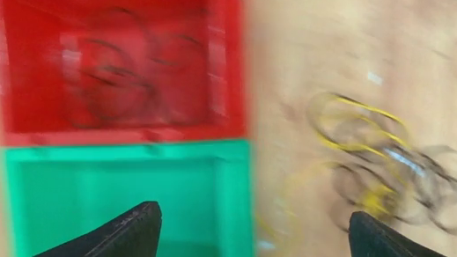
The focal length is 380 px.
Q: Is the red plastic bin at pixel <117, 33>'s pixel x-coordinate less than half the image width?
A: yes
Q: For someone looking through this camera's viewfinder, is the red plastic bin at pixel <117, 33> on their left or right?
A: left
